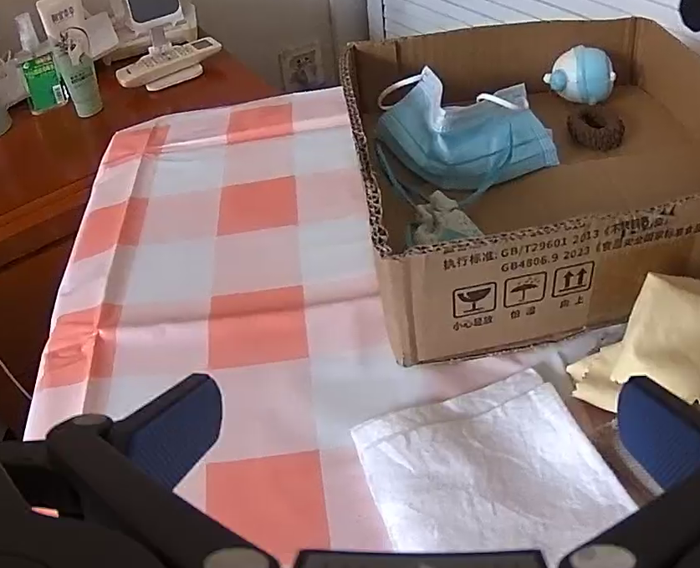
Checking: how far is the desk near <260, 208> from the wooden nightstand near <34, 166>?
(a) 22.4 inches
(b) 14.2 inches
(b)

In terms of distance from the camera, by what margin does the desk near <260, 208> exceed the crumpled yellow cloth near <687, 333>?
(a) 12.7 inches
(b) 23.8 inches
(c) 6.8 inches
(c)

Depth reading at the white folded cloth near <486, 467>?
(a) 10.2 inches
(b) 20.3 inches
(a)

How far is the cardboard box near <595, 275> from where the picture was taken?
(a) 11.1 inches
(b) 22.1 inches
(a)

